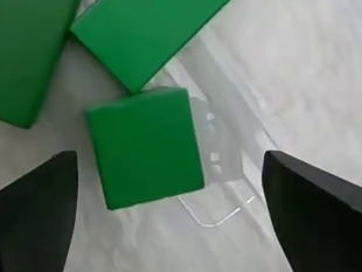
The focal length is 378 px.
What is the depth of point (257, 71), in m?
0.160
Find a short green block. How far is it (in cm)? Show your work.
Location: (145, 148)
Edges: (134, 95), (158, 198)
Size in pixels = sqrt((158 - 134)^2 + (198 - 95)^2) = 106 px
True size: about 3.4 cm
Distance = focal length * true size / size in pixels = 378 * 3.4 / 106 = 12.1 cm
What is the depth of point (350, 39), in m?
0.164
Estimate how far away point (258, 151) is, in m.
0.163
